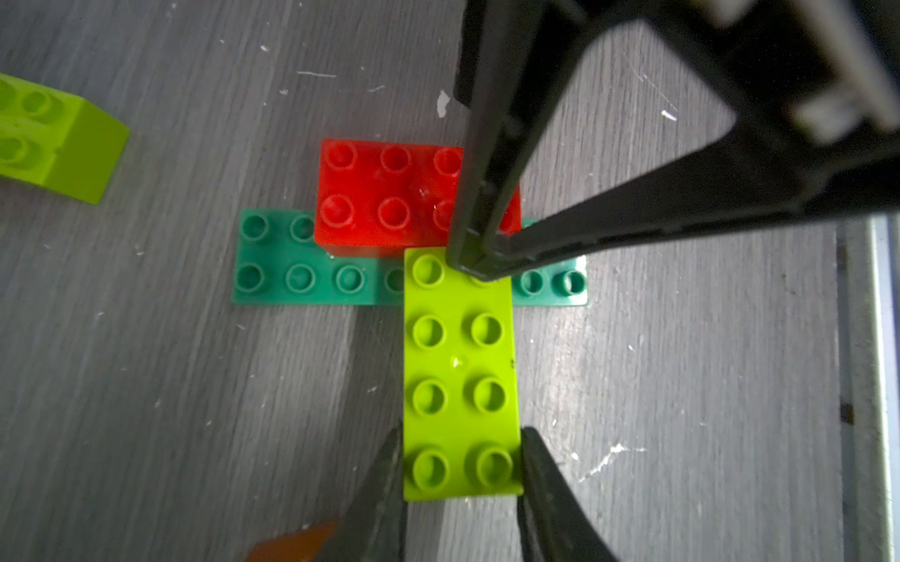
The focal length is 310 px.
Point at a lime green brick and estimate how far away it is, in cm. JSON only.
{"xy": [461, 395], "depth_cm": 8.4}
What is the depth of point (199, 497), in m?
0.11
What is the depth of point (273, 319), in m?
0.12
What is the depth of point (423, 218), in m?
0.10
